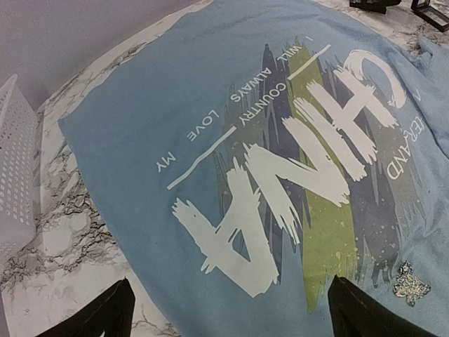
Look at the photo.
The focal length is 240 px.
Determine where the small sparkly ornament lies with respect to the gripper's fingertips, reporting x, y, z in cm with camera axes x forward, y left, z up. (5.3, -15.4, -4.5)
